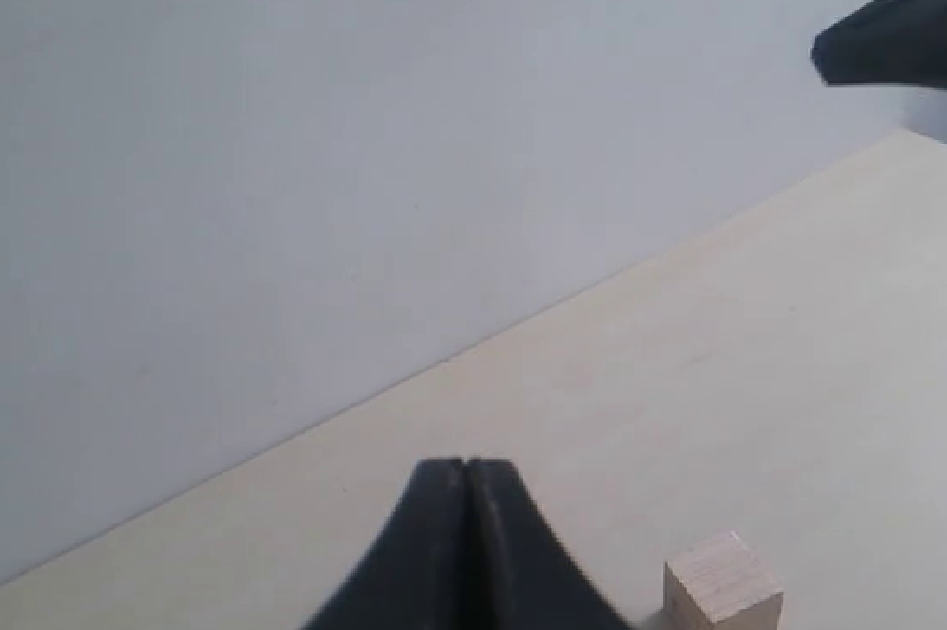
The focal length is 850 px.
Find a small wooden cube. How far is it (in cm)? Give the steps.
Location: (722, 597)
Edge pixels: (676, 623), (771, 573)
Apparent size = √((771 − 676)² + (623 − 573)²) = 107 px
Actual size ≈ 6.7 cm
Depth = focal length × actual size ÷ apparent size = 850 × 6.7 ÷ 107 = 53.2 cm
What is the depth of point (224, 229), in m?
0.60
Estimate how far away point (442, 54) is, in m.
0.63
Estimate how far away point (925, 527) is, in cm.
58.4
